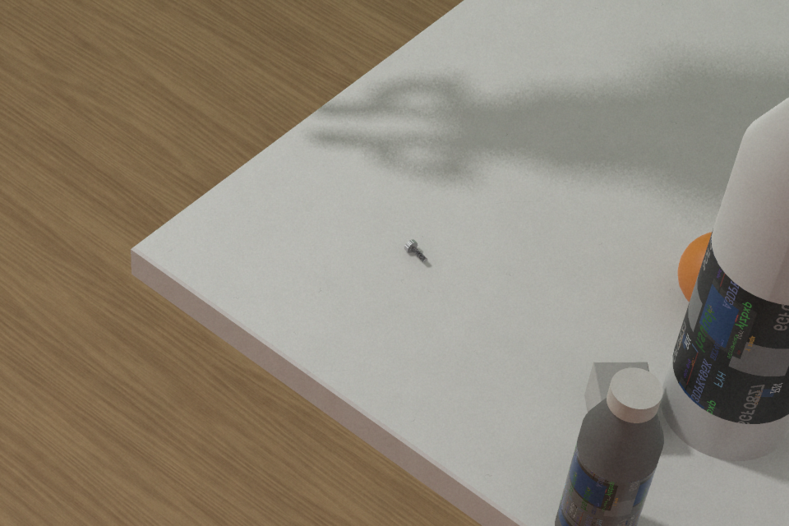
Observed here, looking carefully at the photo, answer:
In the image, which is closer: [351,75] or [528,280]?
[528,280]

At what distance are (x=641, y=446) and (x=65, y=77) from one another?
1559 mm

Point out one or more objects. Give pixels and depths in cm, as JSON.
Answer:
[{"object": "bottle", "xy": [615, 454], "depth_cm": 101.9}]

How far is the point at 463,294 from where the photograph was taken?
1.23m

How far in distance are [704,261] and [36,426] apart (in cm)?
112.5

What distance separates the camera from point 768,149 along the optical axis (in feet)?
3.26

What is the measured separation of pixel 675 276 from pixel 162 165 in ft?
3.86

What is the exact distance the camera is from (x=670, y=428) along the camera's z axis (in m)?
1.17

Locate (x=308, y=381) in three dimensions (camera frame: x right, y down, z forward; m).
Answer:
(-0.057, 0.079, 1.180)

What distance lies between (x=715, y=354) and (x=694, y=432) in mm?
77

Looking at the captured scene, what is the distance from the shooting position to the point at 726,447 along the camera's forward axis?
45.18 inches

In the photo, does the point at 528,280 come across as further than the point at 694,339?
Yes

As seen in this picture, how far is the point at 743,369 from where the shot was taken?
1091 mm

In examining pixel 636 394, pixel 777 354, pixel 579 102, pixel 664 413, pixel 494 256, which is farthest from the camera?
pixel 579 102

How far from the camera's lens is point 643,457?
102.1 cm

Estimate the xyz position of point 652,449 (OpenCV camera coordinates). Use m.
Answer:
(0.149, 0.108, 1.023)

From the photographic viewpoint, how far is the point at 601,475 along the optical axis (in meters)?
1.03

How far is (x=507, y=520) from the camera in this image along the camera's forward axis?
3.663ft
